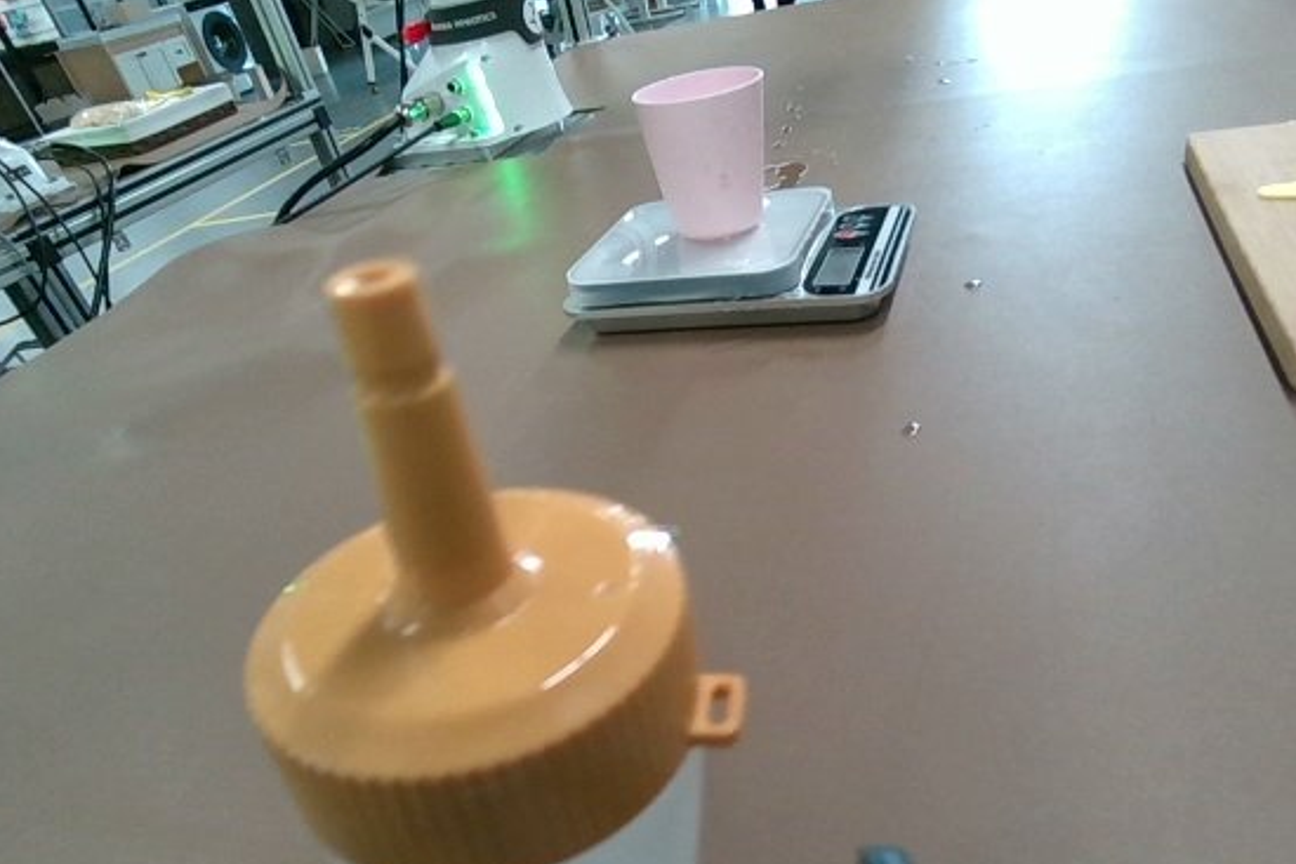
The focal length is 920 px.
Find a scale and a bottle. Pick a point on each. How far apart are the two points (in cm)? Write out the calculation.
Scale: at (814, 264), depth ≈ 54.2 cm
Bottle: at (484, 705), depth ≈ 8.9 cm
Offset in the image plane ≈ 20.3 cm
Depth offset = 54.2 - 8.9 = 45.3 cm
Distance = sqrt(offset in the image plane^2 + depth offset^2) = sqrt(20.3^2 + 45.3^2) = 49.6 cm
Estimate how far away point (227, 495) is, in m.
0.494
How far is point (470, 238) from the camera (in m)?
0.792
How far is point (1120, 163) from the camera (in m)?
0.643
